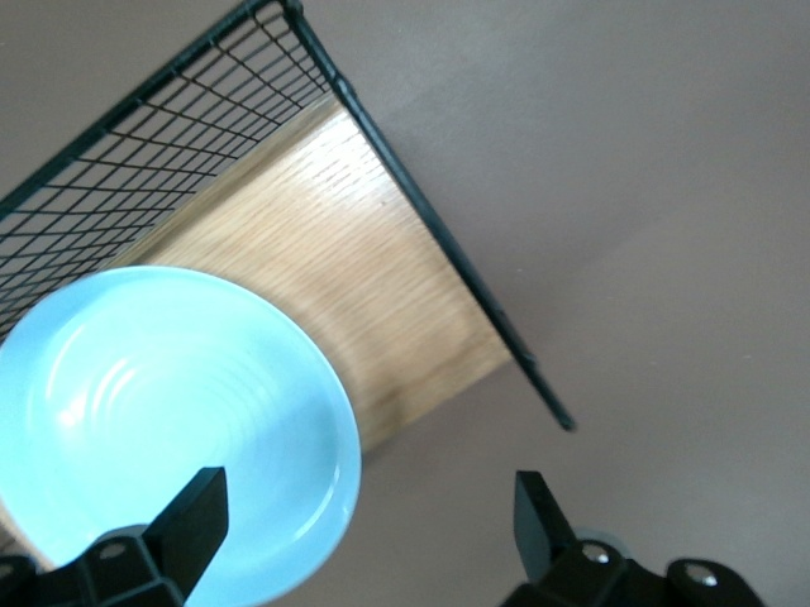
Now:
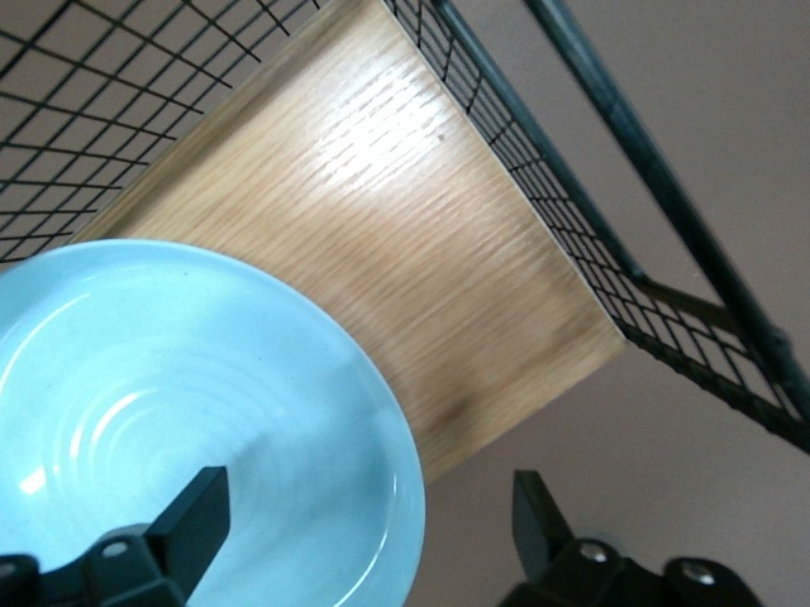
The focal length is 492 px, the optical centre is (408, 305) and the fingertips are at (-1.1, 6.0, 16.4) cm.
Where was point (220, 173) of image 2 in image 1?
[226, 219]
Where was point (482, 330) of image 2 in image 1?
[409, 340]
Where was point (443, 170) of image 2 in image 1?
[384, 225]
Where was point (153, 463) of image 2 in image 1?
[167, 424]
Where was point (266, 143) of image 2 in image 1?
[259, 200]
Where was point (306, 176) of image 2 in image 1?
[287, 224]
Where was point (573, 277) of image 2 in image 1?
[475, 305]
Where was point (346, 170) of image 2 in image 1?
[315, 221]
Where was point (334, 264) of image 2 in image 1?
[305, 287]
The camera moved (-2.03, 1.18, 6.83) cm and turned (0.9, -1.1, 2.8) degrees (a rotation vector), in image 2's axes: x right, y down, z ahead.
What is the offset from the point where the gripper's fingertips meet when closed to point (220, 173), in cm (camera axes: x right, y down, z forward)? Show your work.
Same point in image 1: (226, 219)
Lens distortion: small
Corrected for the turn = (226, 219) rotated by (-0.9, 1.1, -2.8) degrees = (233, 236)
Disparity in y = 236 - 173 = 63 px
Pixels from centre = 236 - 305 = -69 px
Depth = (focal length * move down - pixels from centre * move ahead) / disparity = (492 * 1.18 - (-69) * 6.83) / 63 = (580.56 - (-471.27)) / 63 = 1051.83 / 63 = 16.7 cm
Right of the camera = (x - centre x) * depth / focal length = (220 - 408) * 16.7 / 492 = -6.4 cm
Down from the camera = (y - centre y) * depth / focal length = (173 - 305) * 16.7 / 492 = -4.5 cm
From the fingertips = (right, down, depth) - fingertips = (-6.4, -4.5, 16.7) - (-1.1, 6.0, 16.4) = (-5.3, -10.5, 0.3) cm
Would closing now pinch that exact spot? no
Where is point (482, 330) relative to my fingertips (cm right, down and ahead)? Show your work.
Same point in image 1: (409, 340)
Lens distortion: small
Corrected for the turn = (409, 340) rotated by (-0.9, 1.1, -2.8) degrees = (420, 347)
Disparity in x = 420 - 482 = -62 px
Pixels from centre = 420 - 408 = 12 px
Depth = (focal length * move right - pixels from centre * move ahead) / disparity = (492 * (-2.03) - 12 * 6.83) / (-62) = (-998.76 - 81.96) / (-62) = -1080.72 / (-62) = 17.4 cm
Right of the camera = (x - centre x) * depth / focal length = (482 - 408) * 17.4 / 492 = 2.6 cm
Down from the camera = (y - centre y) * depth / focal length = (330 - 305) * 17.4 / 492 = 0.9 cm
From the fingertips = (right, down, depth) - fingertips = (2.6, 0.9, 17.4) - (-1.1, 6.0, 16.4) = (3.7, -5.1, 1.0) cm
Would closing now pinch that exact spot? no
